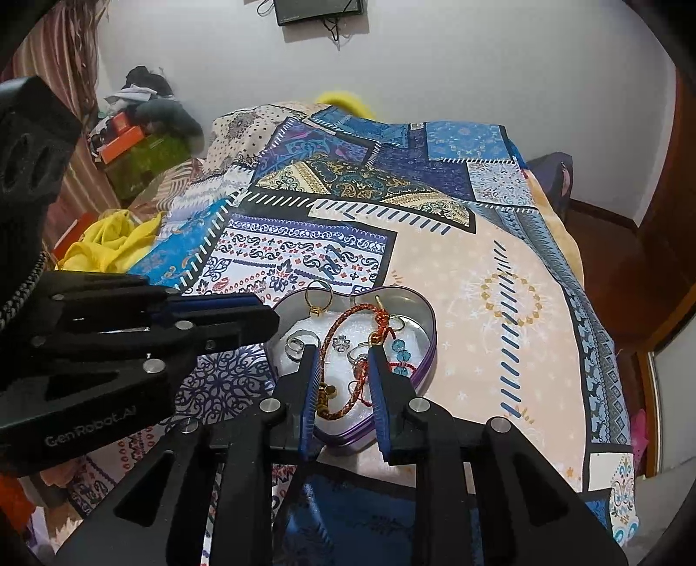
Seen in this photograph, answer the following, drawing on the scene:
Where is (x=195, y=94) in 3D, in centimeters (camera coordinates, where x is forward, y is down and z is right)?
(113.2, -116.7, -86.6)

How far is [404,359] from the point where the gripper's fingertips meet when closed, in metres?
0.036

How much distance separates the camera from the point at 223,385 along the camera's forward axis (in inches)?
6.29

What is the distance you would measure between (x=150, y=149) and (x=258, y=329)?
5.445 feet

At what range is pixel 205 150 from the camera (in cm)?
145.7

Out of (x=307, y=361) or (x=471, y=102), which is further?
(x=471, y=102)

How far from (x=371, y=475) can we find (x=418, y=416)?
7.0 centimetres

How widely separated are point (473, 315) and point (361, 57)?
130.7cm

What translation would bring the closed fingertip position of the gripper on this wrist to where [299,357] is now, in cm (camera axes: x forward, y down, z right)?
(1.9, 0.3, -2.4)

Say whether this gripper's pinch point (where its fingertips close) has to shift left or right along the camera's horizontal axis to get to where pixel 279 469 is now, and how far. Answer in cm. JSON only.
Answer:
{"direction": "left", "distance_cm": 3.4}

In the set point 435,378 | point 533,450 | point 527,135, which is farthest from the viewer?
point 527,135

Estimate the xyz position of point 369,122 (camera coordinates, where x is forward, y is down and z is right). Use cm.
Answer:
(67.3, -48.2, 8.7)

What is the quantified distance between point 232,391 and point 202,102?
173.9 cm

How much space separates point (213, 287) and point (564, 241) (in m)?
0.492

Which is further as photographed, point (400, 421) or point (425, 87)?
point (425, 87)

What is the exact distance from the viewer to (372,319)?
16.5 centimetres

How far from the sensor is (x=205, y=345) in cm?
9.2

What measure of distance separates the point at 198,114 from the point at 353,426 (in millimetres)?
1838

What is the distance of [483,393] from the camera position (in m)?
0.133

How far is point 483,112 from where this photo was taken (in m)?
0.949

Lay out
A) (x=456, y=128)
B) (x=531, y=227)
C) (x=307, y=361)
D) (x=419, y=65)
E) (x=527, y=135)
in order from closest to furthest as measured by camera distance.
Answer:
(x=307, y=361)
(x=531, y=227)
(x=456, y=128)
(x=419, y=65)
(x=527, y=135)

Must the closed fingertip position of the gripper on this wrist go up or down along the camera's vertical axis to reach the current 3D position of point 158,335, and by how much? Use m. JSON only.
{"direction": "up", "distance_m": 0.020}

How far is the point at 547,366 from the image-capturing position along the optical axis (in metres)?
0.133

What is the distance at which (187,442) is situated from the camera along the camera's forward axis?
57 mm

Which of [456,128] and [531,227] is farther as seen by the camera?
[456,128]

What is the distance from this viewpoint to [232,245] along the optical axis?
0.248 m

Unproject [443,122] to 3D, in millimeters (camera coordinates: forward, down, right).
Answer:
(553, -420, 264)
